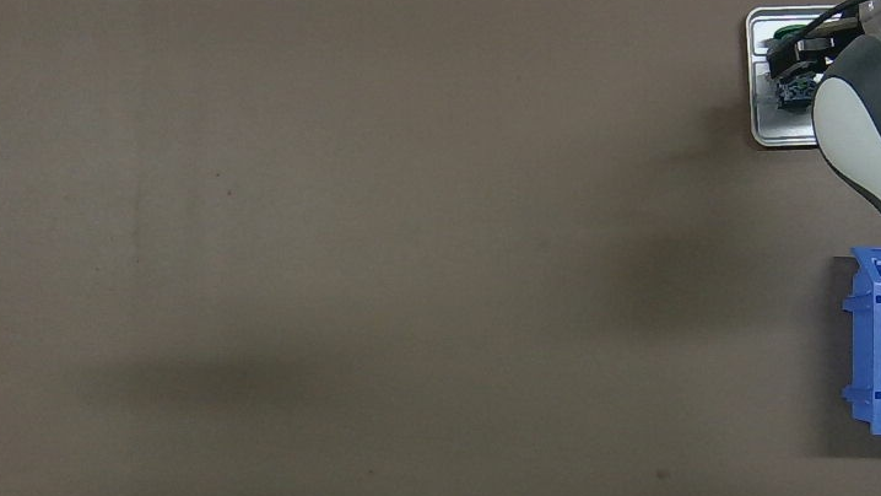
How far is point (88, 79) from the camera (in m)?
0.871
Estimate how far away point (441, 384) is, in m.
0.843
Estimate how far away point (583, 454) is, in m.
0.840
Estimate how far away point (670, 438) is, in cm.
84.2
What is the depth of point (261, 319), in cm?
84.8
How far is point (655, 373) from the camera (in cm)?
84.5
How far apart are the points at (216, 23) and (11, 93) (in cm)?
22.2
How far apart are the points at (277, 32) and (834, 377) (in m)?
0.671
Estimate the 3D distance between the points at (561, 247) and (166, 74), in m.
0.447
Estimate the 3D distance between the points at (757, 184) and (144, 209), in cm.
62.5
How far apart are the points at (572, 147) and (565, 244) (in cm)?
10.3
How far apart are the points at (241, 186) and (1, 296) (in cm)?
26.1
